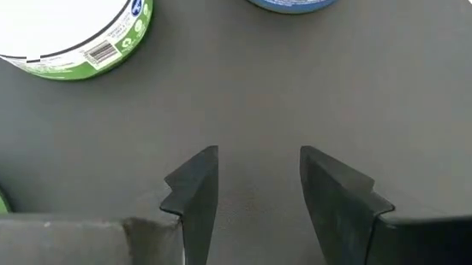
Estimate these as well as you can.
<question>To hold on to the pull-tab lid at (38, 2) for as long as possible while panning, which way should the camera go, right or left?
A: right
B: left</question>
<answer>B</answer>
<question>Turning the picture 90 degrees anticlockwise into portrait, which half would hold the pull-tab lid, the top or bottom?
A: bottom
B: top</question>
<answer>A</answer>
